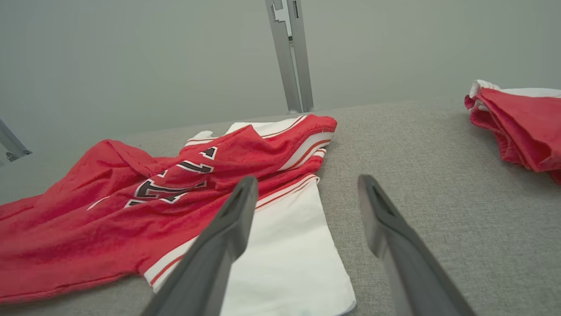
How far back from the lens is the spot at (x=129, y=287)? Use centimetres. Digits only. 20.8
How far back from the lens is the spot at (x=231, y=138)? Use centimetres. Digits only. 23.9
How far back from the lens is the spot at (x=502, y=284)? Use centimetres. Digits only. 15.1
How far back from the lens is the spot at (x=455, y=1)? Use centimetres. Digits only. 52.5
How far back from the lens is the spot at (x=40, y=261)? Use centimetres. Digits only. 22.5
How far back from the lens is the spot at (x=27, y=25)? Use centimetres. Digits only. 67.0
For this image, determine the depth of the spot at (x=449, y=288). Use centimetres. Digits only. 5.8
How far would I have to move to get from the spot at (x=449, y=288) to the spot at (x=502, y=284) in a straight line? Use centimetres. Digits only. 14.8
